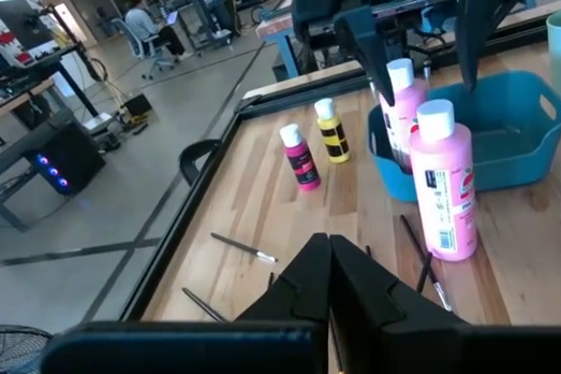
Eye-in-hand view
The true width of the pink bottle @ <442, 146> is 47 mm.
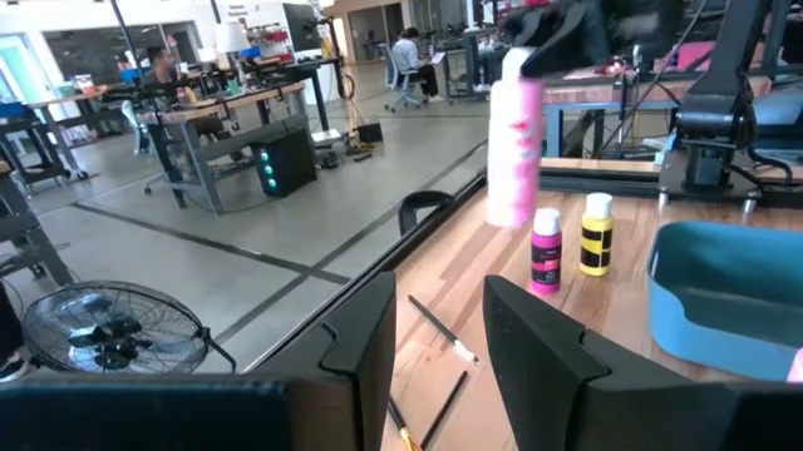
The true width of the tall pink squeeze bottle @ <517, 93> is 47 mm.
